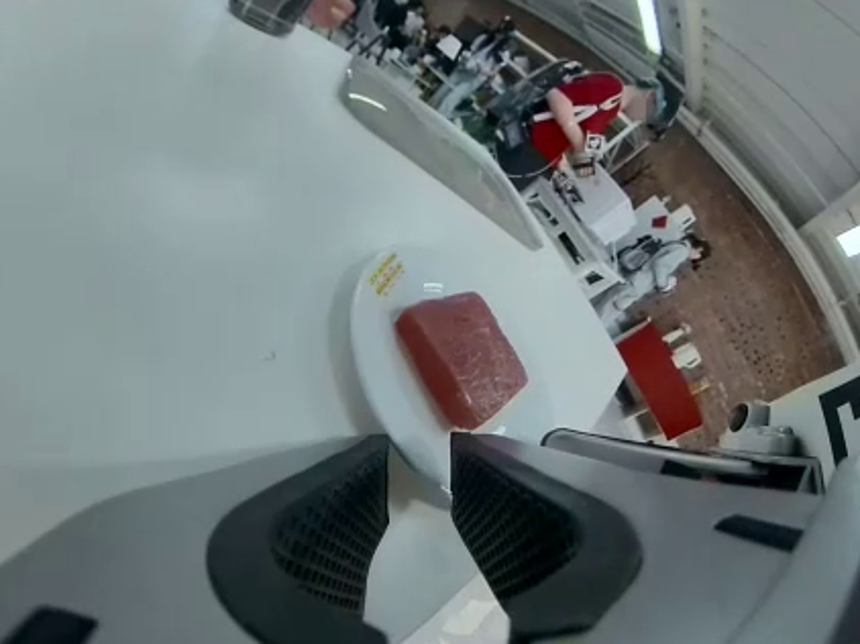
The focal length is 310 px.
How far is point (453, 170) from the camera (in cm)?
39.5
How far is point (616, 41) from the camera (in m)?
2.983
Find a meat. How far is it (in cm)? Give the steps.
Pixel: (463, 359)
Edge pixels: (427, 300), (495, 414)
Span in the image = √((495 - 427)² + (414 - 300)²) = 133 px
Real span ≈ 6.3 cm
Depth = focal length · real span / span in the image = 310 · 6.3 / 133 = 14.7 cm
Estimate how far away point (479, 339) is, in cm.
15.7
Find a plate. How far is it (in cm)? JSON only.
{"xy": [375, 341], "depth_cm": 13.1}
